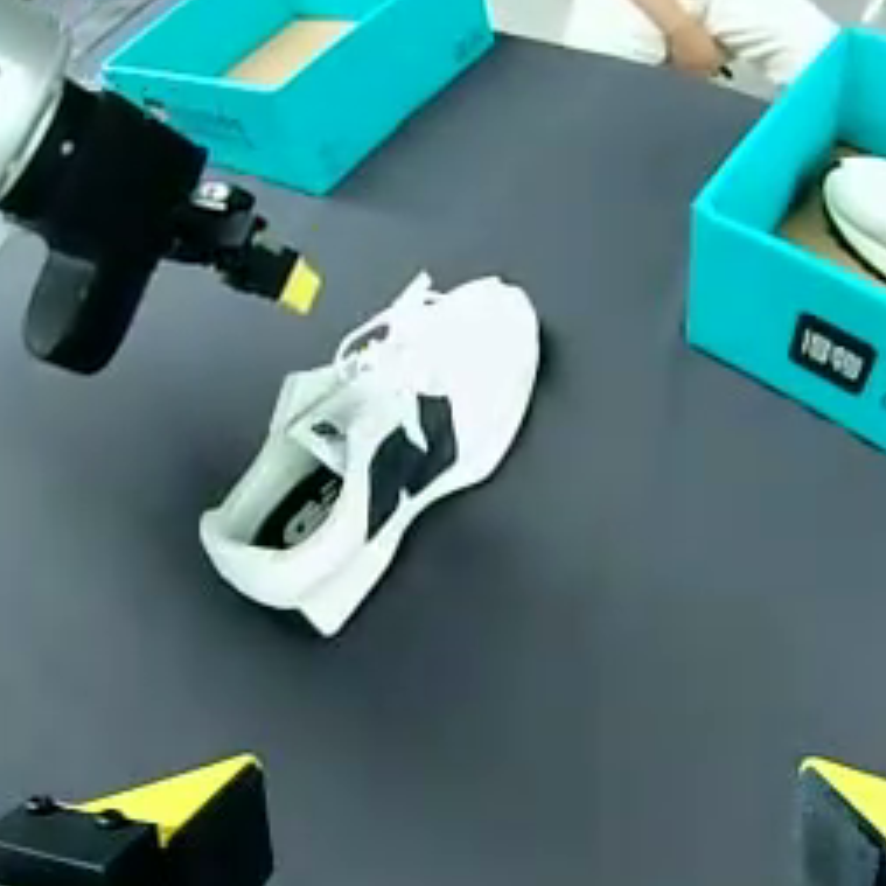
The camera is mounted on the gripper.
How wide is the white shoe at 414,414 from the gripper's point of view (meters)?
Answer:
about 0.122 m
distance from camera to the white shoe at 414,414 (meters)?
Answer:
about 0.465 m
